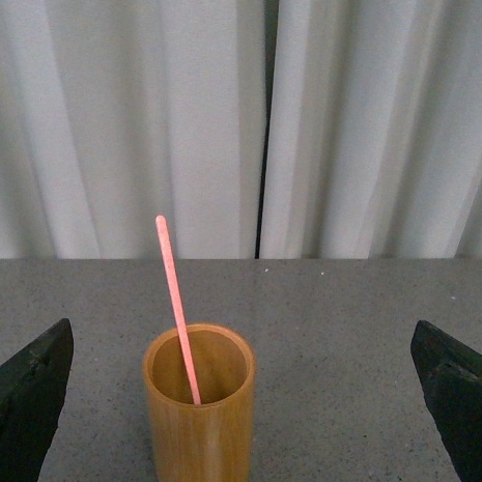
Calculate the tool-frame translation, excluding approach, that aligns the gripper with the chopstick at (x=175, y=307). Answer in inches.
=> left: 1.1 inches and down: 5.3 inches
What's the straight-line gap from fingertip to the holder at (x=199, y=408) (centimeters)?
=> 17.8 centimeters
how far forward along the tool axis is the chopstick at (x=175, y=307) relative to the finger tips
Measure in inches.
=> 6.7 inches
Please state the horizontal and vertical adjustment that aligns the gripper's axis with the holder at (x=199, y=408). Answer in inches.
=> left: 0.3 inches and down: 5.9 inches
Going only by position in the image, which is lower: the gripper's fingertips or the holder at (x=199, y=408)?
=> the holder at (x=199, y=408)
